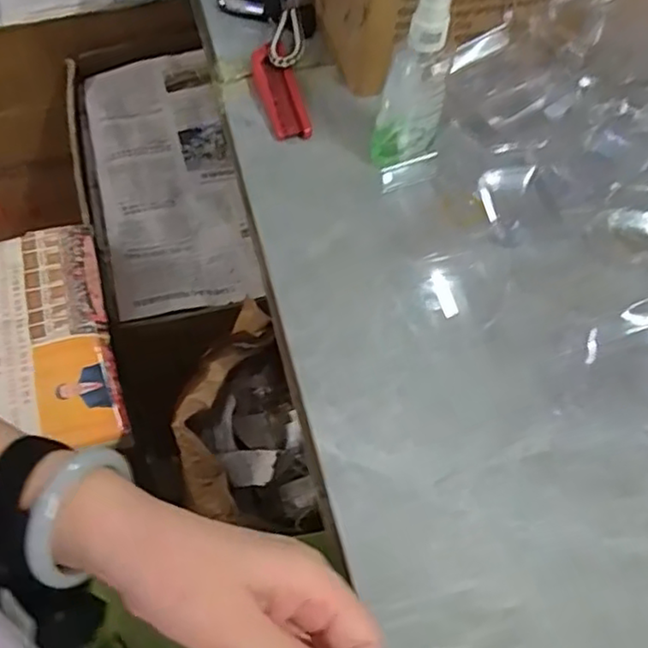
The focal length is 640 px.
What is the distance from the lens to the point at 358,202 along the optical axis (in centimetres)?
50.1

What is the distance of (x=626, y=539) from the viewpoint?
0.37m

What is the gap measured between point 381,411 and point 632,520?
0.14m

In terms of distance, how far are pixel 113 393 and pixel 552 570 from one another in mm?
502

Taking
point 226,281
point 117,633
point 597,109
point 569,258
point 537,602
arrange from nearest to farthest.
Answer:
point 537,602, point 117,633, point 569,258, point 597,109, point 226,281

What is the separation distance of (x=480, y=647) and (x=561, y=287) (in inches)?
9.40

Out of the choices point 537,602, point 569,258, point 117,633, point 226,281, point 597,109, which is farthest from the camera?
point 226,281

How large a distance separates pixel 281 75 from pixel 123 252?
447 millimetres

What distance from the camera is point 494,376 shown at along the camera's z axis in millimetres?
414

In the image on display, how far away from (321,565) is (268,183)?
322mm

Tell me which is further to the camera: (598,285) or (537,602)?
(598,285)

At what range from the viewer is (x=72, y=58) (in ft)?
3.78

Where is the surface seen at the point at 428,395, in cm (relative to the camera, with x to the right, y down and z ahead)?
(6.0, 4.5, 40.5)

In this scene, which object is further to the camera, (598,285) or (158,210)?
(158,210)

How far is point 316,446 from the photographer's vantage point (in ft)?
1.27

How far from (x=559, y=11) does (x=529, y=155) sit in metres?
0.14

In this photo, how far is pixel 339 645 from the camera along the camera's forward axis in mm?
256

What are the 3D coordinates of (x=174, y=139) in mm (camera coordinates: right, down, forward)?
(-255, -301, 1065)

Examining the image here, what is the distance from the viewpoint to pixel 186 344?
0.84m

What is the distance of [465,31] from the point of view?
0.56 m

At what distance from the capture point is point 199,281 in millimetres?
904

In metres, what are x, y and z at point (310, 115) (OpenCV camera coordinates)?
(-0.017, -0.168, 0.548)

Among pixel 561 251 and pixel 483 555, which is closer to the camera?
pixel 483 555
